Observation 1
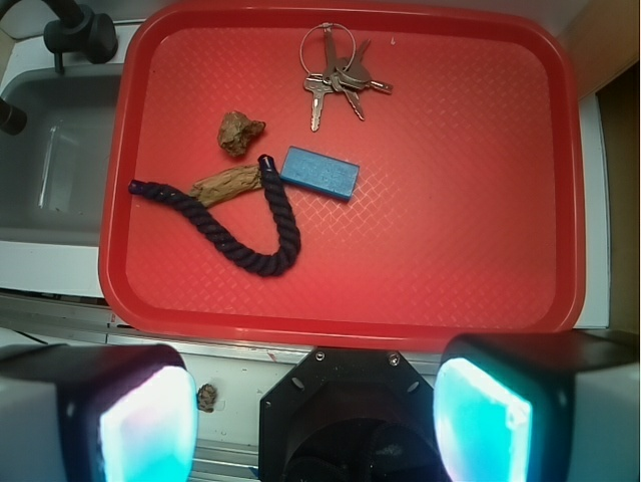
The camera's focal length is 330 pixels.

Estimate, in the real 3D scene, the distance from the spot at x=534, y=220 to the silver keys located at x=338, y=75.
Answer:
Approx. 22 cm.
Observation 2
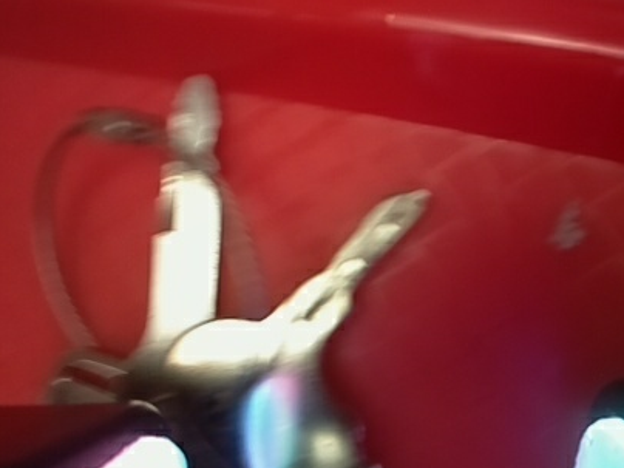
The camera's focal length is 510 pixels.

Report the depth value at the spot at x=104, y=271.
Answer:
Approx. 11 cm.
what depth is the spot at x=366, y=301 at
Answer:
Approx. 9 cm.
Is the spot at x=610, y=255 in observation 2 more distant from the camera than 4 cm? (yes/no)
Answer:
Yes.
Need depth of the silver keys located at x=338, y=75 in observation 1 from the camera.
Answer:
Approx. 30 cm.
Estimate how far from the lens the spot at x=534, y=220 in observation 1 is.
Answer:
Approx. 28 cm.
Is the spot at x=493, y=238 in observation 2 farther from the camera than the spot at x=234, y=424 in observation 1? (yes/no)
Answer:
No.
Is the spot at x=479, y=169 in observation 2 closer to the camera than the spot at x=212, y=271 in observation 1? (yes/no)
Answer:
Yes.
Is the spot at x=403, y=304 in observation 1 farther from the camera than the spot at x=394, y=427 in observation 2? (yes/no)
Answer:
Yes.
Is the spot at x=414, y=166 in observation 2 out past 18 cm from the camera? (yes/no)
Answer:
No.
